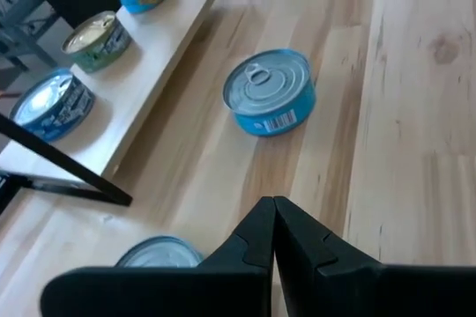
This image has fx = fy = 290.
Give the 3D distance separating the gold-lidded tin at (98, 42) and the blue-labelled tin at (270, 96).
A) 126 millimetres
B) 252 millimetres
B) 252 millimetres
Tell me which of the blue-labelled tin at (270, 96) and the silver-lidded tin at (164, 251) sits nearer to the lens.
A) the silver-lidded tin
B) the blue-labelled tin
A) the silver-lidded tin
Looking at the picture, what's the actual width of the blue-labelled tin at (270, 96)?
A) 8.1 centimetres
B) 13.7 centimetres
A) 8.1 centimetres
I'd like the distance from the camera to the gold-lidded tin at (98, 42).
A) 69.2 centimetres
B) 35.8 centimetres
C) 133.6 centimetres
B) 35.8 centimetres
